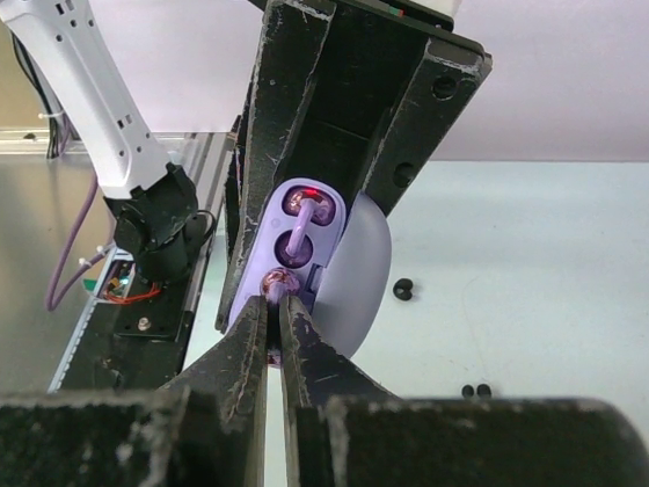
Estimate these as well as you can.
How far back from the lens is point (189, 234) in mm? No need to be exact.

621 mm

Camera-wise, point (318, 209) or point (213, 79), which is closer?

point (318, 209)

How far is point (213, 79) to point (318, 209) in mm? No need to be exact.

662 mm

